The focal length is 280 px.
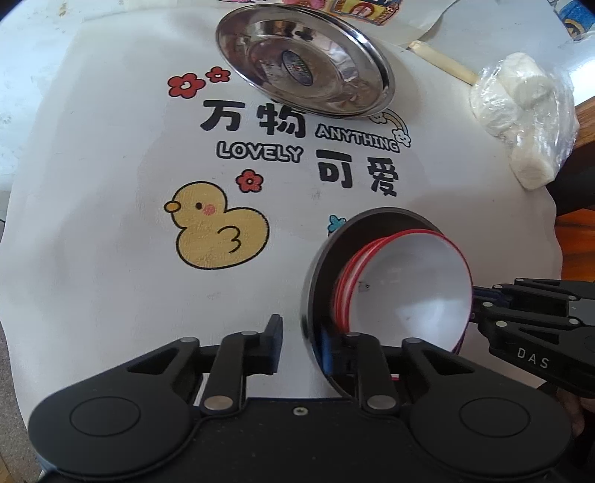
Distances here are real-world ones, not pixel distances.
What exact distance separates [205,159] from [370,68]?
0.188 meters

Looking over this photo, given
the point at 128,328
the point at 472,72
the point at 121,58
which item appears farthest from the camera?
the point at 472,72

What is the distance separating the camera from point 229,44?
170 millimetres

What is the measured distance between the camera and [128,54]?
17.2 cm

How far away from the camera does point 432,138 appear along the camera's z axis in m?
0.274

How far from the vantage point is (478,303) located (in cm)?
15.4

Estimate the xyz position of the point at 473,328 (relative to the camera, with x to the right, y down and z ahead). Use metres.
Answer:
(0.184, 0.078, 0.247)

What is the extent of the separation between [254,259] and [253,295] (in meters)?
0.024

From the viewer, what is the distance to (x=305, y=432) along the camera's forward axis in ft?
0.165

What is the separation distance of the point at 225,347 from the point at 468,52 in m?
0.501

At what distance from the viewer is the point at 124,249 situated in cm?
15.7

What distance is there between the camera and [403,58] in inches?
11.27

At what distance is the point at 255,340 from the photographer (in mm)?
101

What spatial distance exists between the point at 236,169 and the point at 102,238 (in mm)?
107

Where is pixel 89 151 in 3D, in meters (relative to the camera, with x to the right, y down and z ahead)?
(-0.159, -0.079, 0.154)

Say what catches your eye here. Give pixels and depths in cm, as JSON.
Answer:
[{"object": "tabletop", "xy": [93, 260], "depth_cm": 14.7}]

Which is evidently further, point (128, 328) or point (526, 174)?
point (526, 174)

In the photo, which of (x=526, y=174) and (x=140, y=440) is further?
(x=526, y=174)
